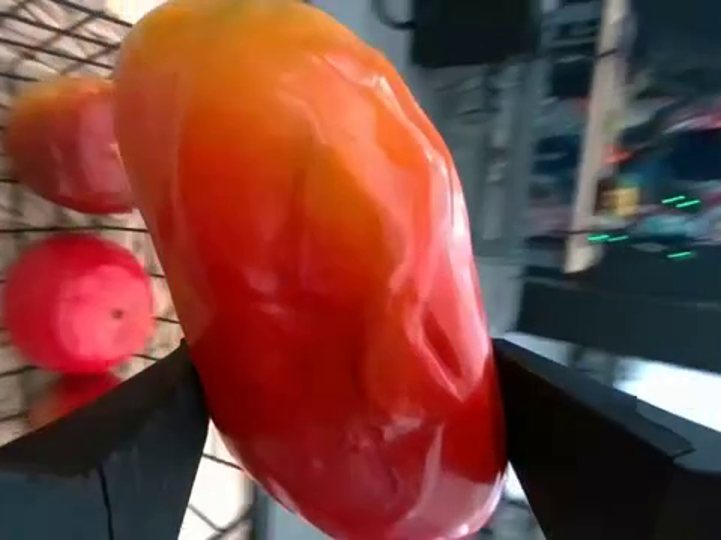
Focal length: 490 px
(1) Which of the two, pixel (x=648, y=84) or pixel (x=416, y=290), is further from the camera?
Solution: Pixel (x=648, y=84)
(2) How far does the camera sit from pixel (x=161, y=125)?
Solution: Around 7.5 cm
(3) In this picture, how far from the camera is pixel (x=556, y=138)?
Solution: Around 284.0 cm
(4) Pick the nearer of pixel (x=346, y=288) and pixel (x=631, y=198).
Solution: Pixel (x=346, y=288)
(5) Pixel (x=341, y=135) — depth?
Solution: Around 7.5 cm
(6) Straight-line distance, pixel (x=161, y=125) to pixel (x=648, y=84)?
Solution: Around 296.2 cm
